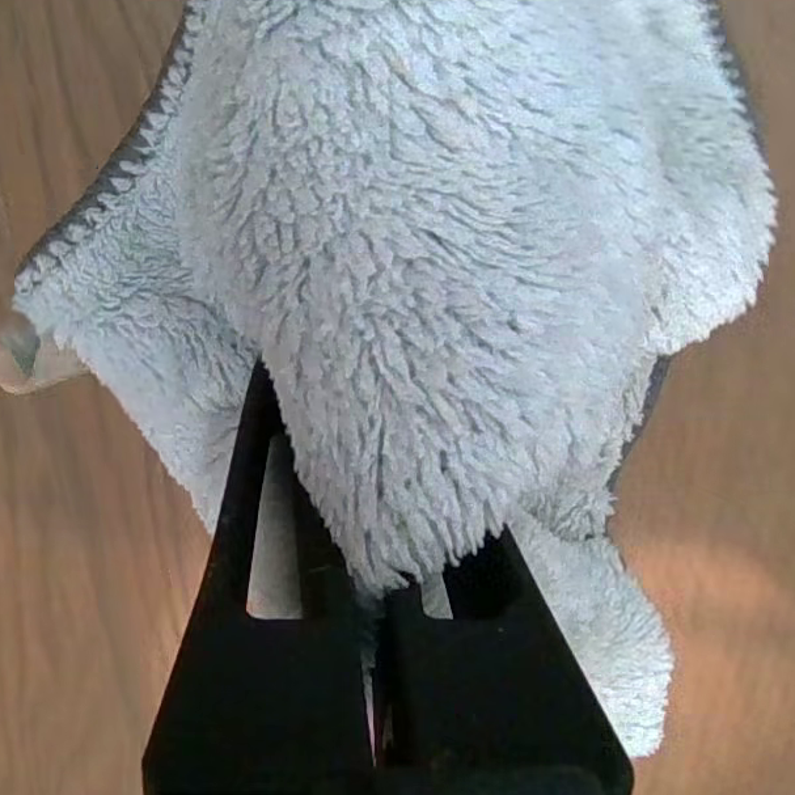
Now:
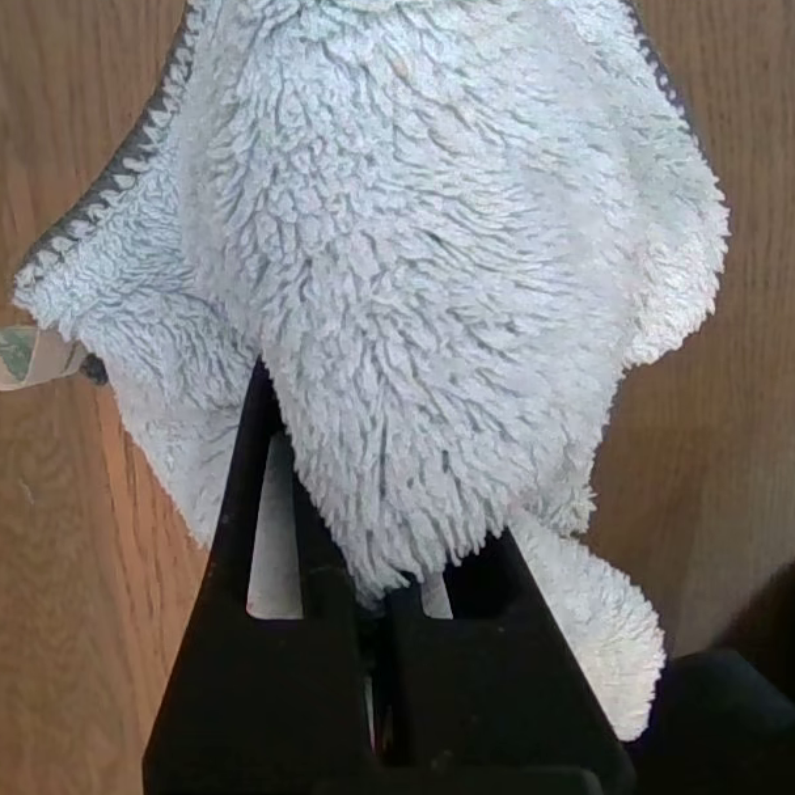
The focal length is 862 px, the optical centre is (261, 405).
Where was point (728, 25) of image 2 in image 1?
out of view
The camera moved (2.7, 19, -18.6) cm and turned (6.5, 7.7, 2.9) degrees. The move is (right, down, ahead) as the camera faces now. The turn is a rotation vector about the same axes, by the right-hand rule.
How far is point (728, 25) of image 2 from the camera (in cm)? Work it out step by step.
Match in image 1: out of view, so can't triangulate
Estimated depth ≈ 41.1 cm
